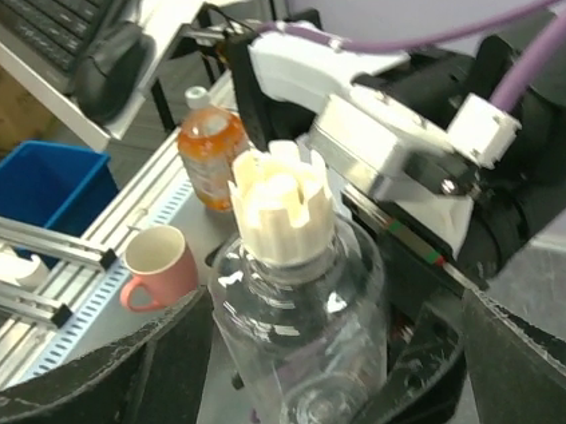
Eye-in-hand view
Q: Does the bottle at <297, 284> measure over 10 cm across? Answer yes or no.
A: no
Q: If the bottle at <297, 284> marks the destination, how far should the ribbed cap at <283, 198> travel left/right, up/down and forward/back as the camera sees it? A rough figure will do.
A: 0 cm right / 3 cm down / 1 cm forward
